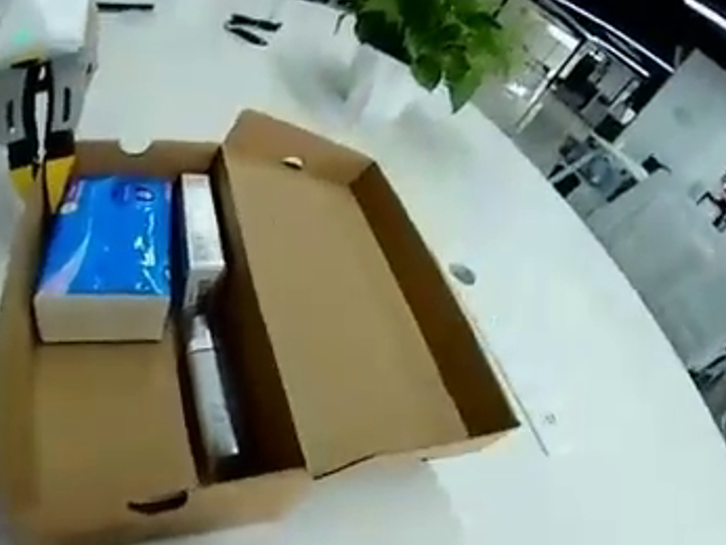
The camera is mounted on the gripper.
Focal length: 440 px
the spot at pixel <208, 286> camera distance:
31 centimetres
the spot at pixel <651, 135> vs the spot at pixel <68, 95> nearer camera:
The spot at pixel <68, 95>
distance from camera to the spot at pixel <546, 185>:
108 centimetres
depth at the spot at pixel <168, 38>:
76 centimetres
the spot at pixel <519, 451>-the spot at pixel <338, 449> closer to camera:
The spot at pixel <338, 449>
